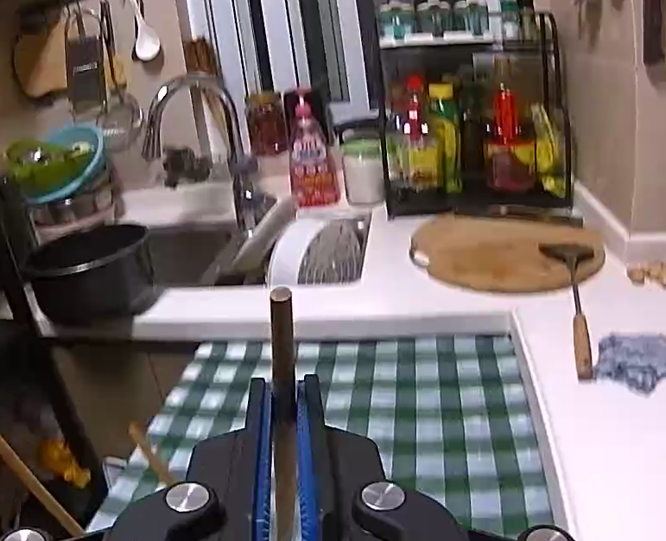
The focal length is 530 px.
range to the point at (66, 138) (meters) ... 1.259
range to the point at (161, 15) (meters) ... 1.152
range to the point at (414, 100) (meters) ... 1.043
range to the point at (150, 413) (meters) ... 0.916
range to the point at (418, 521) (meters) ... 0.075
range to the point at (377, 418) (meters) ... 0.627
